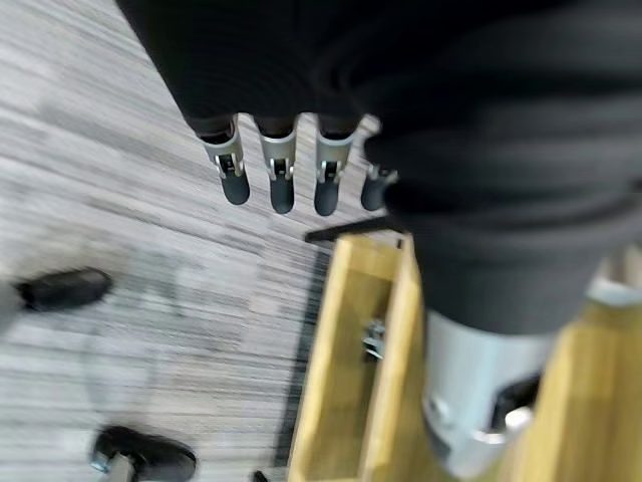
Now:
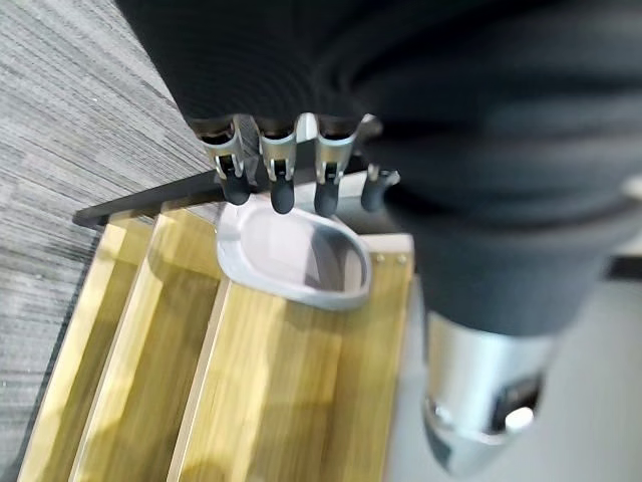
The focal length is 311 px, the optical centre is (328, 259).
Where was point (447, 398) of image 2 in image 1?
on the gripper
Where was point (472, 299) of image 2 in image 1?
on the gripper
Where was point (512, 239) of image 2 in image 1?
on the gripper
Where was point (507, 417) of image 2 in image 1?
on the gripper
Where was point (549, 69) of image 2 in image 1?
on the gripper
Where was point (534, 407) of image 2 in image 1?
on the gripper
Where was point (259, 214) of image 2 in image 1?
hidden
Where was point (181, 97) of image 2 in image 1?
on the gripper
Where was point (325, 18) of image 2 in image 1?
on the gripper
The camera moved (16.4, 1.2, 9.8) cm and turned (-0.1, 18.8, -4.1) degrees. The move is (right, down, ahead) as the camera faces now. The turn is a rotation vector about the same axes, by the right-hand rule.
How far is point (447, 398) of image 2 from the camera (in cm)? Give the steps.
In image 1: it moves with the camera, so can't triangulate
Depth by eye ≈ 8.4 cm
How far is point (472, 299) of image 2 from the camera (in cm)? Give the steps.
In image 1: it moves with the camera, so can't triangulate
Depth by eye ≈ 6.7 cm
